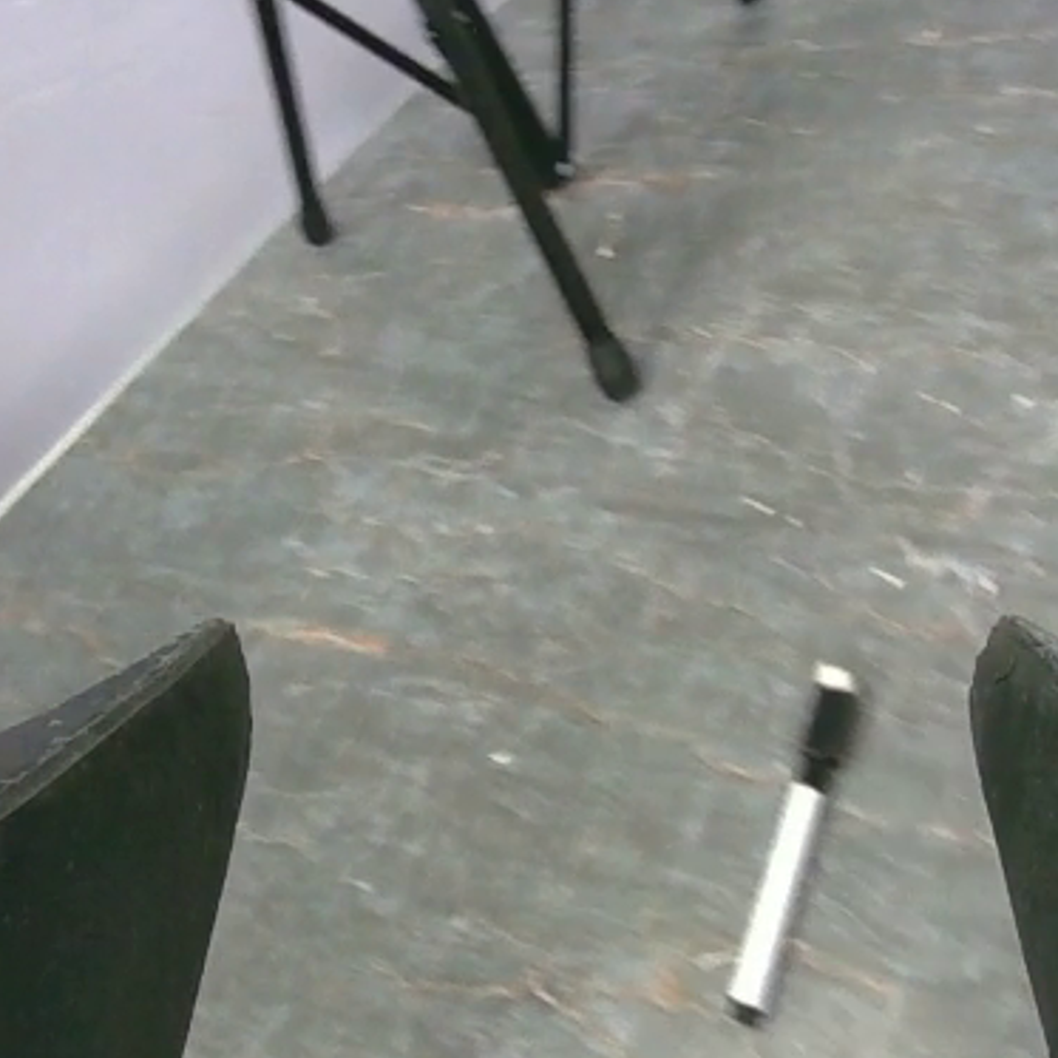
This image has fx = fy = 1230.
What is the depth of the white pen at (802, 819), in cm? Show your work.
Actual size ≈ 11.0 cm
Edge pixels: (747, 1025), (843, 669)
Apparent size = √((843 − 747)² + (1025 − 669)²) = 369 px
Depth = focal length × actual size ÷ apparent size = 1230 × 11.0 ÷ 369 = 36.7 cm
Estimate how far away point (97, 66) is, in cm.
67.3
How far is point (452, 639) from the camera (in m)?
0.478
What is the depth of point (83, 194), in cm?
69.3
